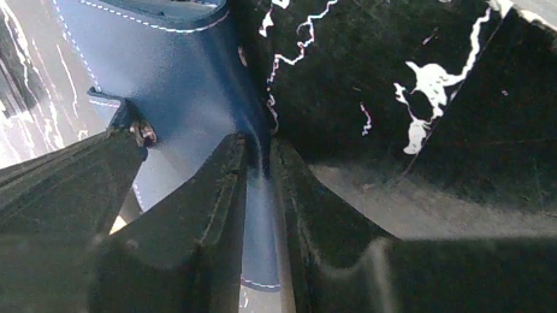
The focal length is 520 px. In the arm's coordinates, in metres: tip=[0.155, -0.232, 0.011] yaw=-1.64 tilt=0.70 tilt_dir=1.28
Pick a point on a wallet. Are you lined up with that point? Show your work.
Wallet: pixel (149, 31)
Going straight down, the gripper lands at: (257, 146)
Gap right in the image ≈ -0.025 m
Gap up in the image ≈ 0.035 m
Image right, in the arm's axes = (cos(yaw), sin(yaw)) = (cos(-1.64), sin(-1.64)) = (-0.069, -0.998)
Image up, in the arm's axes = (-sin(yaw), cos(yaw)) = (0.998, -0.069)
Move = gap right × image right + gap up × image up = -0.025 × (-0.069, -0.998) + 0.035 × (0.998, -0.069) = (0.037, 0.023) m
New position = tip + move = (0.155, -0.232) + (0.037, 0.023) = (0.192, -0.209) m
Distance to move = √(0.037² + 0.023²) = 0.044 m
Lined up (within 0.02 m)? 0.044 ≥ 0.02, so no
